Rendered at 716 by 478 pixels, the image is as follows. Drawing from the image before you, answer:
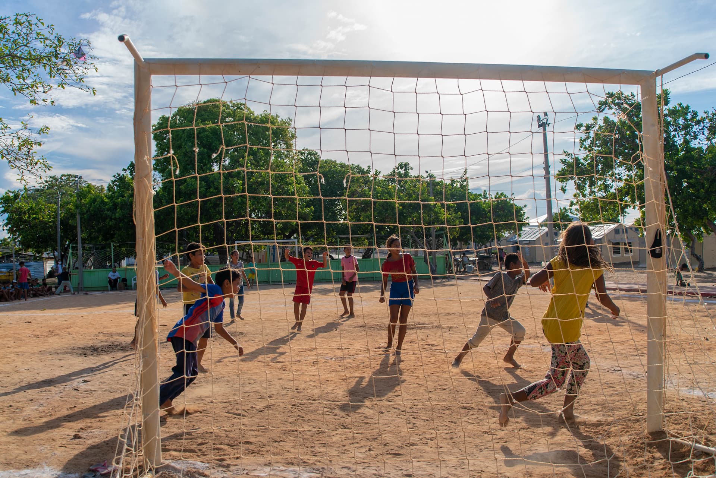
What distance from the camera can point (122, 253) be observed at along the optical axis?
84.9ft

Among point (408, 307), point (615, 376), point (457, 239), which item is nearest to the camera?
point (615, 376)

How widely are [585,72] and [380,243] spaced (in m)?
26.5

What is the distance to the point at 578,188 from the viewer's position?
16.2ft

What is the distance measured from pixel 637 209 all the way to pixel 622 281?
1794cm

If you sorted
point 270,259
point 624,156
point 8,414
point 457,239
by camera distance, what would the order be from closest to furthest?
point 8,414, point 624,156, point 270,259, point 457,239

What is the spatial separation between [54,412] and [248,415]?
190 centimetres

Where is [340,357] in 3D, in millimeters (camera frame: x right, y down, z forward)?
(-249, 1695, 6402)

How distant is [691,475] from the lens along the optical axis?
2.90 meters

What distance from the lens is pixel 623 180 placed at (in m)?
4.09

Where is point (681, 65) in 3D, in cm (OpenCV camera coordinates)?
(252, -135, 347)

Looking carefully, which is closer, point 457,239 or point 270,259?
point 270,259

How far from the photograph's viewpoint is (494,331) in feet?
28.0

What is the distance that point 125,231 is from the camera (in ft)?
81.0

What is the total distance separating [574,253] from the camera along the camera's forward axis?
11.7 feet

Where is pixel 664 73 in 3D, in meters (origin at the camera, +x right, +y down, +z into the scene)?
(2.47, -1.33, 3.59)

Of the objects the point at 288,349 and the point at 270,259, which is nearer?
the point at 288,349

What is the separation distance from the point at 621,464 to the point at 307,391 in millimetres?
2924

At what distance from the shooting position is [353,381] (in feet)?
17.1

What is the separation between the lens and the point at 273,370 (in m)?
5.70

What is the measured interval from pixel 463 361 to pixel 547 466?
2.86 m

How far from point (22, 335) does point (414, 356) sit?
7877 millimetres

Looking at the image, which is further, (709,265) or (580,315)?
(709,265)
